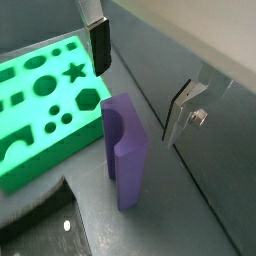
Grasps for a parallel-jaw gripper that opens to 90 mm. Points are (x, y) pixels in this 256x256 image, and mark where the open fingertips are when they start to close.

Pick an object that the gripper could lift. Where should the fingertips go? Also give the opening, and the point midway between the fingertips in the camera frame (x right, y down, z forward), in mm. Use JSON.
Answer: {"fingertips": [[100, 142], [146, 130]], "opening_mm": 59, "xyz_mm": [-1, 8, 195]}

